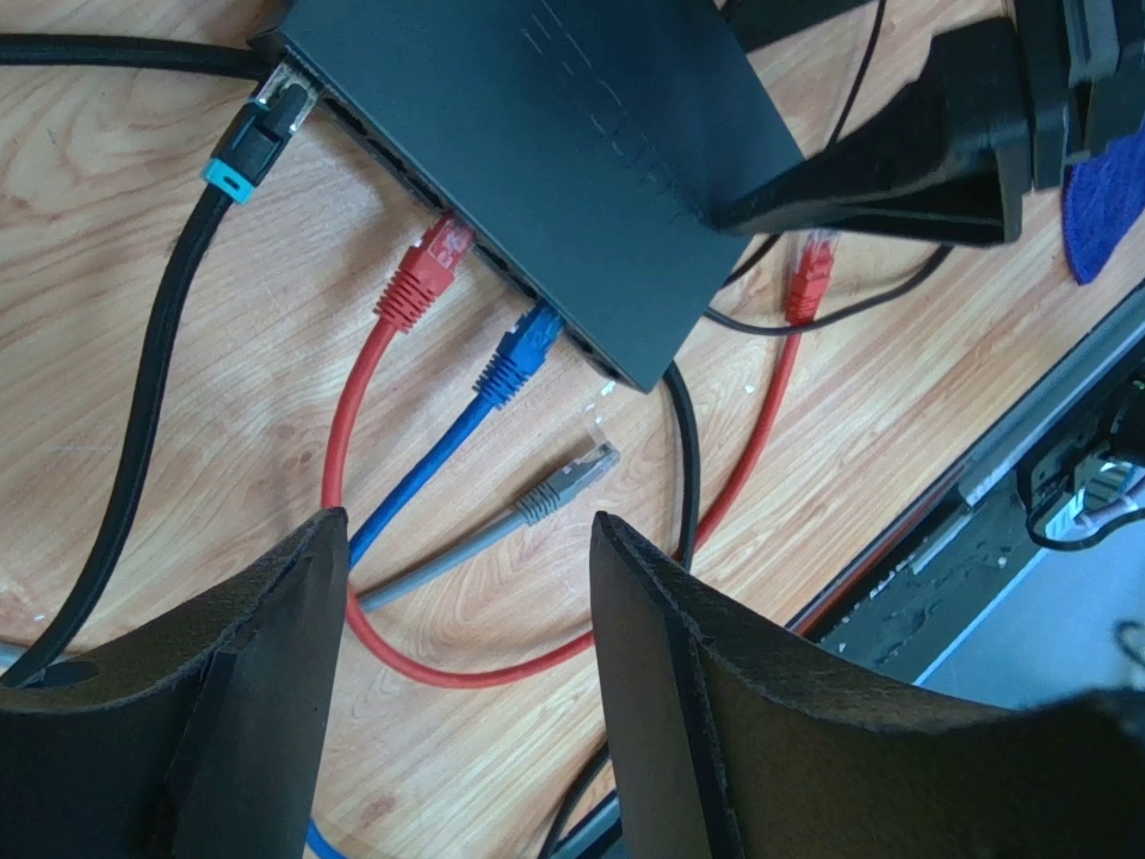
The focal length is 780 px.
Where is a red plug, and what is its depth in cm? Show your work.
Location: (427, 270)
Opposite edges: (384, 319), (465, 227)
Apparent size = sqrt((465 - 384)^2 + (319 - 227)^2) = 123 px
Real size: about 3.4 cm
Distance from the camera = focal length * real size / apparent size = 780 * 3.4 / 123 = 21.6 cm
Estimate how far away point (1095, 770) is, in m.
0.033
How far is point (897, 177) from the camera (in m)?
0.181
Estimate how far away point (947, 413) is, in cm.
42.8
